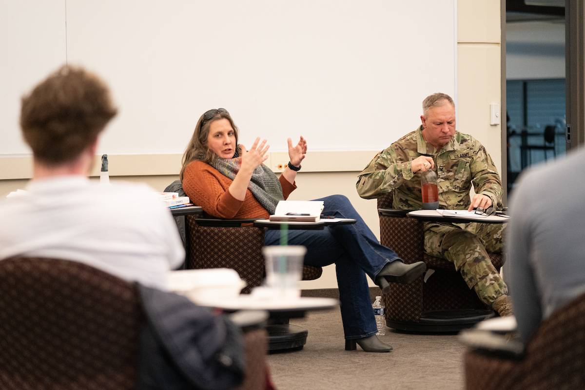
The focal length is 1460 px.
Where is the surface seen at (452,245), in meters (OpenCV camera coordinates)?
(0.85, 0.27, 7.83)

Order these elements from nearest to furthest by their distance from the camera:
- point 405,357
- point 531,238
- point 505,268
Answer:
point 531,238 < point 405,357 < point 505,268

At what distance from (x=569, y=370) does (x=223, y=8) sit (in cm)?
766

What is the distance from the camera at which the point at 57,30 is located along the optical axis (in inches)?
376

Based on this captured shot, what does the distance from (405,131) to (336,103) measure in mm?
564

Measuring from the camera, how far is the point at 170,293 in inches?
111

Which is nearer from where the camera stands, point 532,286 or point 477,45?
point 532,286

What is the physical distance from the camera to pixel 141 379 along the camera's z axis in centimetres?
271

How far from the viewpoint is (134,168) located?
974 centimetres

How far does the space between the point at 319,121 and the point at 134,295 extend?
25.1 ft

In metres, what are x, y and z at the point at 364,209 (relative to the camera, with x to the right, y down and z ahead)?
(0.52, 0.10, 10.58)

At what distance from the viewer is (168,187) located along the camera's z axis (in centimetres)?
784

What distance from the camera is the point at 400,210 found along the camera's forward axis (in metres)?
8.09

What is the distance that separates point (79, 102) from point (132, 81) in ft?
22.8

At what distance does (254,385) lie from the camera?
3.10m

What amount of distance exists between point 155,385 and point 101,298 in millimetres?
189

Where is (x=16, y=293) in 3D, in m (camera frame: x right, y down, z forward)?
(-0.53, 0.19, 2.79)

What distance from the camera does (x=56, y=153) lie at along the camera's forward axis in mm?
2961

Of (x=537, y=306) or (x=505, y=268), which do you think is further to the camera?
(x=505, y=268)

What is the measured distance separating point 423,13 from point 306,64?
0.99 meters

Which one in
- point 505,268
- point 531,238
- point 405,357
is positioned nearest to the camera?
point 531,238

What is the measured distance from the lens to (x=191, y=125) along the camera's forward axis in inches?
389

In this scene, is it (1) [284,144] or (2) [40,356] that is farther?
(1) [284,144]
